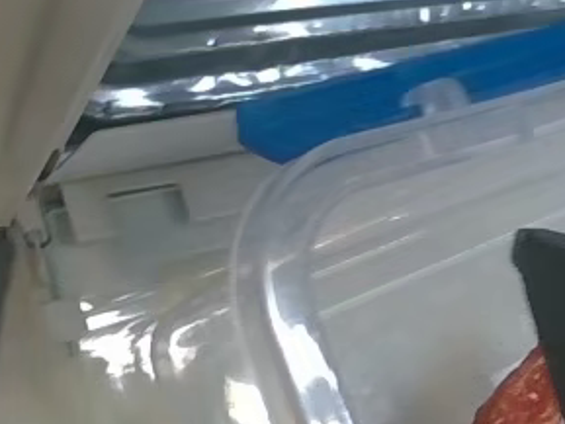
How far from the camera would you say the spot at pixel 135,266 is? about 16.3cm
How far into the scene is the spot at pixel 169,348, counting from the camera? about 16.3cm
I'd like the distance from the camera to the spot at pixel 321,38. about 16.6cm
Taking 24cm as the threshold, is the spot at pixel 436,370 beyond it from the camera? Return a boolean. false
